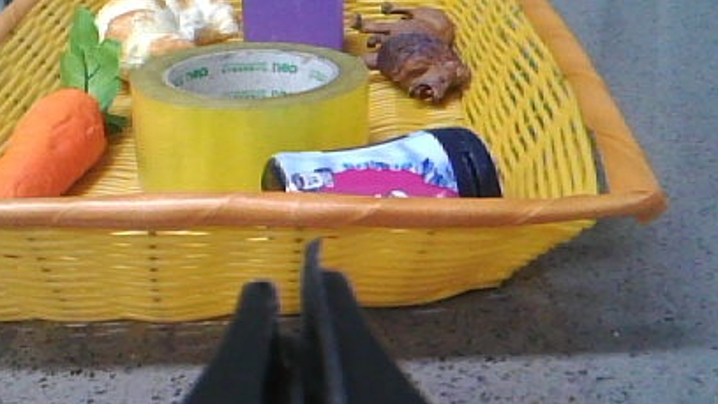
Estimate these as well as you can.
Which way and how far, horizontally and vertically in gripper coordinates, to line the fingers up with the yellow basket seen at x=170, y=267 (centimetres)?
Left 4 centimetres, down 7 centimetres
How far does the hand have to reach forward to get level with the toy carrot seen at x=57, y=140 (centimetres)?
26 centimetres
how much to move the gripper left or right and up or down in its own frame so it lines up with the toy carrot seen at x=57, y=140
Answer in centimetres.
Left 11 centimetres, down 8 centimetres
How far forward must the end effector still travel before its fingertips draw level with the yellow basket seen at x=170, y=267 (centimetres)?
14 centimetres
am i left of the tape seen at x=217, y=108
No
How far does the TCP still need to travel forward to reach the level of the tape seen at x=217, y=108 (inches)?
9 inches
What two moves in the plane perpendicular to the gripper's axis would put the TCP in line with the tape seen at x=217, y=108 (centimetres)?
Left 3 centimetres, down 5 centimetres
